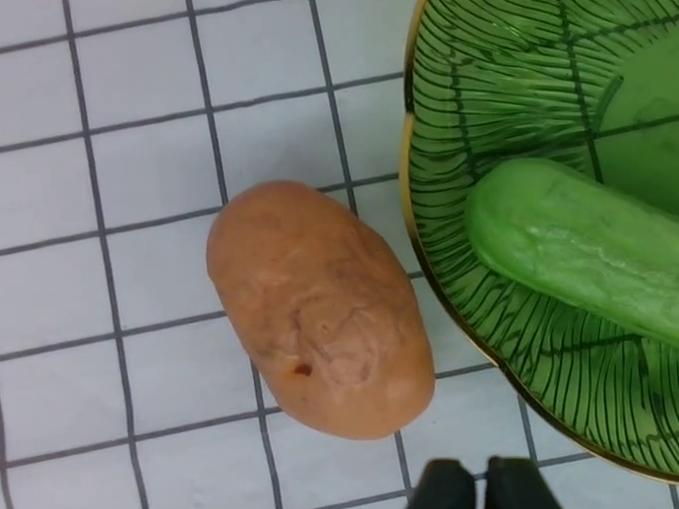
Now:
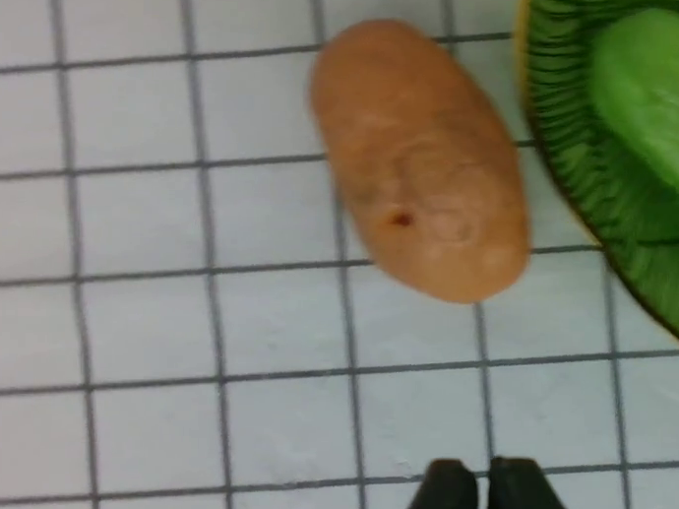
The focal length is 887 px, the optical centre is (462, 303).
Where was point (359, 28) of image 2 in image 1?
[245, 193]
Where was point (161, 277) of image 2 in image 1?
[86, 449]
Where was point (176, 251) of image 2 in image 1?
[99, 423]
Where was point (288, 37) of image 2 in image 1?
[195, 202]
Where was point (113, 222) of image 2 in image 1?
[35, 403]
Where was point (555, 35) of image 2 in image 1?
[440, 173]
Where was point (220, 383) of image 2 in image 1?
out of view
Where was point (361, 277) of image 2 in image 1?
[277, 424]
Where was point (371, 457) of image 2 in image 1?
out of view
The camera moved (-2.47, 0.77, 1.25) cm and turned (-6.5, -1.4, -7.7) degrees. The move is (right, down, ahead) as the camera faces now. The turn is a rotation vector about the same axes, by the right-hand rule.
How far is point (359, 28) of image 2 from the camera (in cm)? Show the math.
Match in image 1: (245, 193)
Lens distortion: small
With the camera's turn undone = (245, 193) rotated by (6.5, 1.4, 7.7) degrees = (287, 63)
Shift in x = 287 - 359 = -72 px
Pixels from centre = 287 - 462 = -175 px
Depth = (focal length · move right - pixels from centre · move ahead) / shift = (887 · (-2.47) - (-175) · 1.25) / (-72) = (-2190.89 - (-218.75)) / (-72) = -1972.14 / (-72) = 27.4 cm
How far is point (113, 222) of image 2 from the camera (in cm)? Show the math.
Match in image 1: (35, 403)
Lens distortion: small
With the camera's turn undone = (35, 403) rotated by (6.5, 1.4, 7.7) degrees = (60, 246)
Shift in x = 60 - 113 = -53 px
Pixels from centre = 60 - 462 = -402 px
Depth = (focal length · move right - pixels from centre · move ahead) / shift = (887 · (-2.47) - (-402) · 1.25) / (-53) = (-2190.89 - (-502.5)) / (-53) = -1688.39 / (-53) = 31.9 cm
